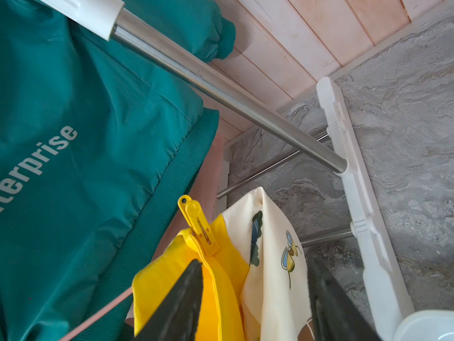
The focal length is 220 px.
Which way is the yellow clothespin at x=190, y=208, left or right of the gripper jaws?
left
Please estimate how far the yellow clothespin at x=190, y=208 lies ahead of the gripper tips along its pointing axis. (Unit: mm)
81 mm
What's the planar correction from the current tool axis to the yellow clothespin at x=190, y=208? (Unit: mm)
left 58 mm, then down 39 mm
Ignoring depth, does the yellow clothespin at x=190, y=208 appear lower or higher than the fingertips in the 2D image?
higher
